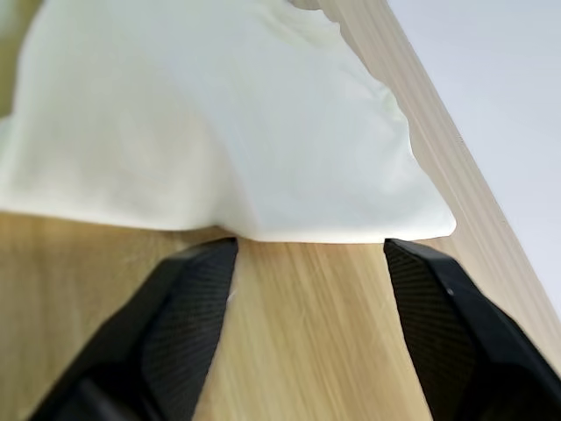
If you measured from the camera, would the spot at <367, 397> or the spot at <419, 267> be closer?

The spot at <419, 267>

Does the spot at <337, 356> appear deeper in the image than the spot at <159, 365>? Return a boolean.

True

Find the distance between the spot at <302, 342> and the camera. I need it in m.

0.117 m

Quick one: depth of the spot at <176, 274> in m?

0.067 m

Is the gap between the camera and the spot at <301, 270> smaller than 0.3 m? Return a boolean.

True

